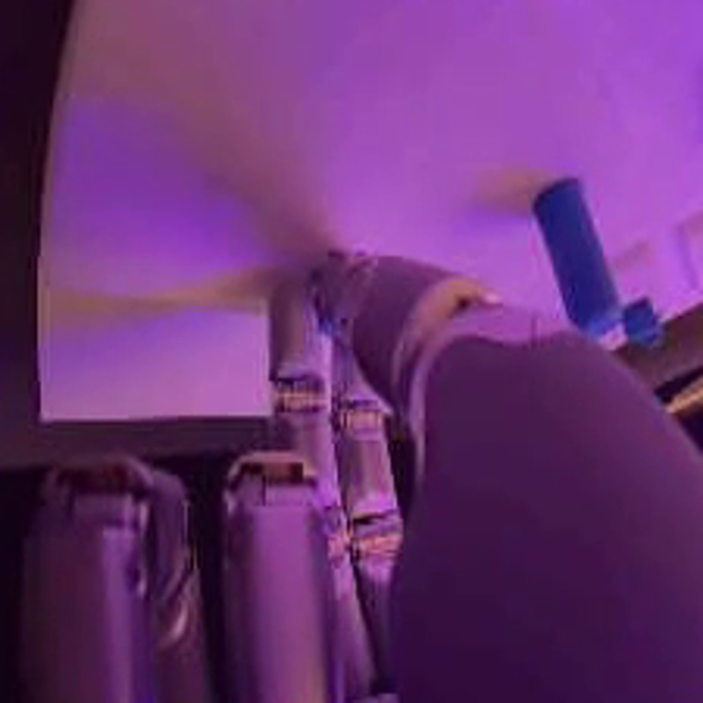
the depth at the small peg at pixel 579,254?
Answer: approximately 10.5 cm
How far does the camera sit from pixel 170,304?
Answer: approximately 13.8 cm
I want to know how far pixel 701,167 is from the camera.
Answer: approximately 12.3 cm
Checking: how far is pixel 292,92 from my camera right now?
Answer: approximately 8.7 cm
